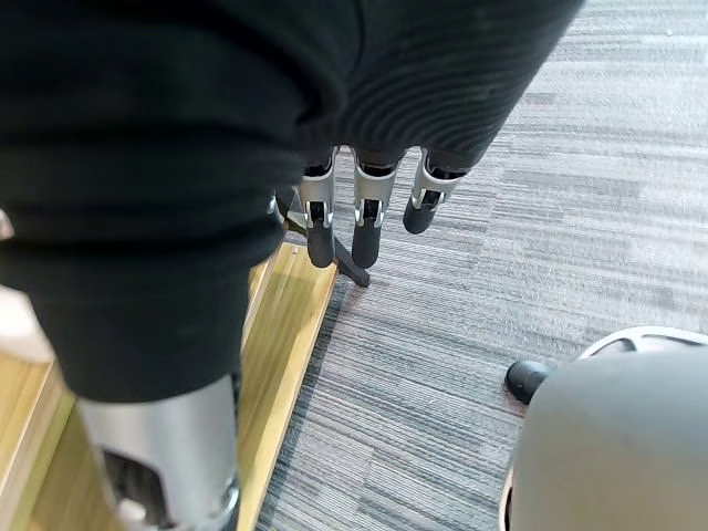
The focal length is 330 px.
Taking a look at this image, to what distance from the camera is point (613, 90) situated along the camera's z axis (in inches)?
22.93

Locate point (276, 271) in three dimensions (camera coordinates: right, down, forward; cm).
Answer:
(-11.2, -1.1, 54.6)

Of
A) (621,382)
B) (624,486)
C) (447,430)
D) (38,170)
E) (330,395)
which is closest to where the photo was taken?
(38,170)

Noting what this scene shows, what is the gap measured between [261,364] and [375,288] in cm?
24.9

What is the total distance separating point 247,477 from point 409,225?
0.52 m

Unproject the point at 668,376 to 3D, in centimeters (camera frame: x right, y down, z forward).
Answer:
(14.0, 4.2, 14.2)

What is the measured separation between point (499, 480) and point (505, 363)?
0.557 ft

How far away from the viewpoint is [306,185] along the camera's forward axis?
4.83 inches

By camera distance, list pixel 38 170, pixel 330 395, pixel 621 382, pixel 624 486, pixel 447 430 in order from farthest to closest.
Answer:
pixel 330 395
pixel 447 430
pixel 621 382
pixel 624 486
pixel 38 170

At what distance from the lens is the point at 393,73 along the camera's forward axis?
0.06 metres

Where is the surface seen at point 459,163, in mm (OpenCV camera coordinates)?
(34, -34, 98)

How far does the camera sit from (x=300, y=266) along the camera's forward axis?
21.98 inches

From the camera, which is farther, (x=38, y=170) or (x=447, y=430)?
(x=447, y=430)

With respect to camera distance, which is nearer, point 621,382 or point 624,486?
point 624,486

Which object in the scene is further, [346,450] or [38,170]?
[346,450]

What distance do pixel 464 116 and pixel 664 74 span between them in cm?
78.5

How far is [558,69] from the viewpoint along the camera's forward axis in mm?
629

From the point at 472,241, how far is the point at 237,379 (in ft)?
1.95

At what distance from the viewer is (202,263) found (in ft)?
0.16

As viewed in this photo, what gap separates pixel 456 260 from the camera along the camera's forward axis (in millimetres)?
599

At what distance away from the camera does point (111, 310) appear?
0.149 feet

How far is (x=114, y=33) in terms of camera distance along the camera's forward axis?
0.03 m

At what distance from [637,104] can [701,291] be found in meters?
0.33
